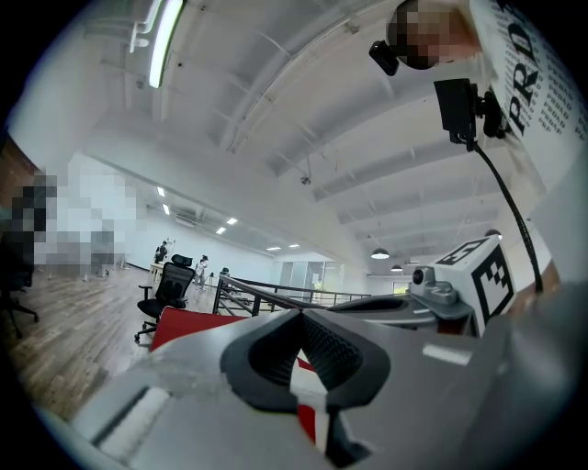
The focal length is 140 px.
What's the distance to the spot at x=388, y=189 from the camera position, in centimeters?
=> Roughly 288.0 cm from the viewpoint.
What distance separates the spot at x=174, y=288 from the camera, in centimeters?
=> Close to 135.4 cm.
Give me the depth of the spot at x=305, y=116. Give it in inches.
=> I'd estimate 67.0 in.
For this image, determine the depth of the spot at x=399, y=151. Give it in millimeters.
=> 1952 mm, roughly.
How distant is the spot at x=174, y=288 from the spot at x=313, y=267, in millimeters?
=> roughly 4423 mm
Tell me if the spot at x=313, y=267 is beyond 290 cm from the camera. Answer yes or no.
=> Yes
